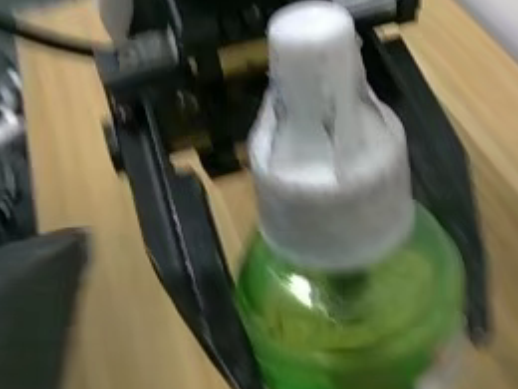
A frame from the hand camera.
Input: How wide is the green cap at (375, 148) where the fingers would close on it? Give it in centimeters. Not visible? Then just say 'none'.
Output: none
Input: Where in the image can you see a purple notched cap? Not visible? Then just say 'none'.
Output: none
Input: Can the camera see the white cap right now? Return a boolean.
Output: true
